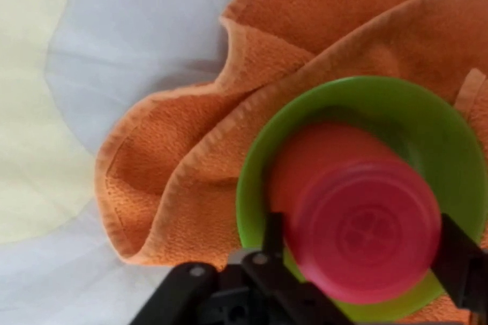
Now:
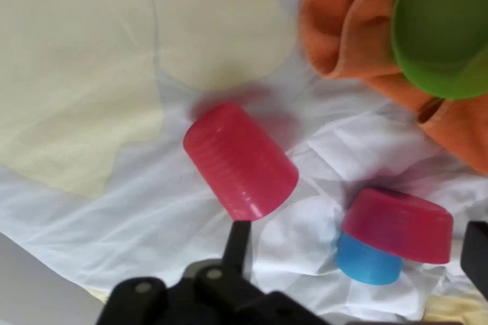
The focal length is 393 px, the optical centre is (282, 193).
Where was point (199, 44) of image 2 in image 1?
out of view
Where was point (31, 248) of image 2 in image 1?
out of view
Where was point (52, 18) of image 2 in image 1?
out of view
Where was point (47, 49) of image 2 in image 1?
out of view
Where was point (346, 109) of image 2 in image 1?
hidden
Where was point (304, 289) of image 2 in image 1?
out of view
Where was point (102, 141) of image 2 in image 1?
out of view
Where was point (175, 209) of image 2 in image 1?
out of view
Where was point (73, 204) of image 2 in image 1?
out of view
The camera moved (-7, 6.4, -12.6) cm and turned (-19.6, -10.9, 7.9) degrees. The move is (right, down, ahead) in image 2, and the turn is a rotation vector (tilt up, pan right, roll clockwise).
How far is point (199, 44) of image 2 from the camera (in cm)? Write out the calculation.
In image 1: out of view, so can't triangulate
Depth by eye ≈ 31.6 cm
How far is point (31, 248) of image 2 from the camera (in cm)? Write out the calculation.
In image 1: out of view, so can't triangulate
Depth by eye ≈ 38.8 cm
